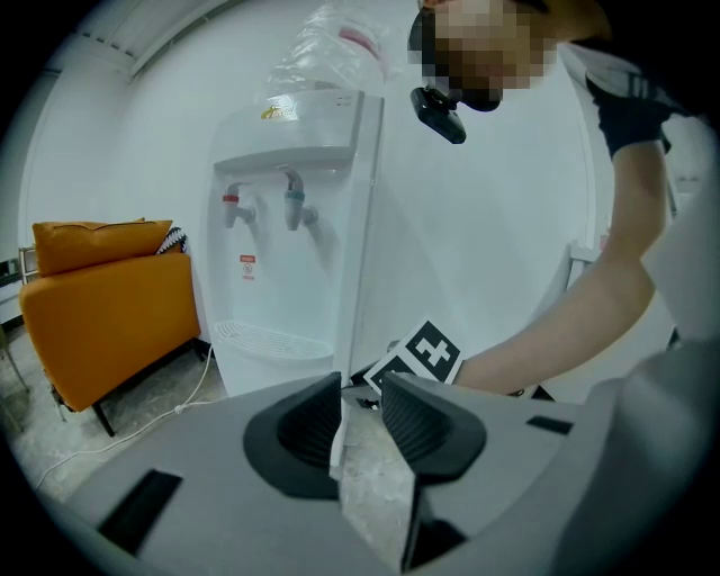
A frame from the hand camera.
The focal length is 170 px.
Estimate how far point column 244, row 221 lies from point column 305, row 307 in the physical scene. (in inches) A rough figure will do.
7 inches
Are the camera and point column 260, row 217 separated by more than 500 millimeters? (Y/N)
N
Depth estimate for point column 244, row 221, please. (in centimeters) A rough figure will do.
24 centimeters
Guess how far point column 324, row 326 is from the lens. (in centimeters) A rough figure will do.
27 centimeters
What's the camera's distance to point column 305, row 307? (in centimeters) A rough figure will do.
26 centimeters
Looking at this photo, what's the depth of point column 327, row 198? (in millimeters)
220 millimeters
